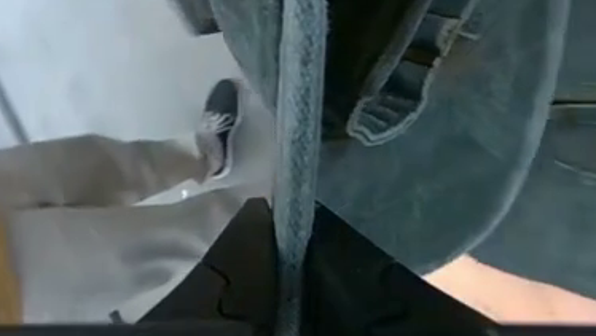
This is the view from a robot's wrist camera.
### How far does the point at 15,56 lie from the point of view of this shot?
About 1.87 metres

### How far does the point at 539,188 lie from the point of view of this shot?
About 0.38 metres

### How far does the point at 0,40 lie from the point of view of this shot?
About 1.89 metres

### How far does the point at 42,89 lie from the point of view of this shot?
About 1.85 metres

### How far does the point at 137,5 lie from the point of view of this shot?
About 1.50 metres

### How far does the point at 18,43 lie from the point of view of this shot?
About 1.84 metres

